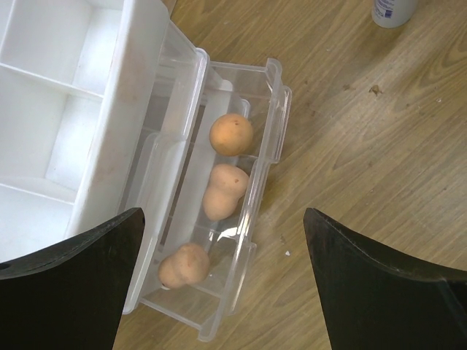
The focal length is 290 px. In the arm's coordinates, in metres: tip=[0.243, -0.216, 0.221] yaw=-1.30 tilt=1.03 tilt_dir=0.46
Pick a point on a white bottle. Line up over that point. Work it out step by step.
White bottle: pixel (390, 14)
Going straight down, the gripper lands at: (283, 213)
Error right in the image ≈ 0.124 m
Error up in the image ≈ 0.208 m
Image right, in the arm's axes = (cos(yaw), sin(yaw)) = (cos(-1.30), sin(-1.30)) = (0.267, -0.964)
Image up, in the arm's axes = (-sin(yaw), cos(yaw)) = (0.964, 0.267)
Move = error right * image right + error up * image up = 0.124 * (0.267, -0.964) + 0.208 * (0.964, 0.267) = (0.234, -0.064) m
Goal = tip + move = (0.243, -0.216) + (0.234, -0.064) = (0.477, -0.280) m
Distance to move = sqrt(0.234^2 + (-0.064)^2) = 0.243 m
Lined up before moving (within 0.02 m)? 0.243 >= 0.02, so no
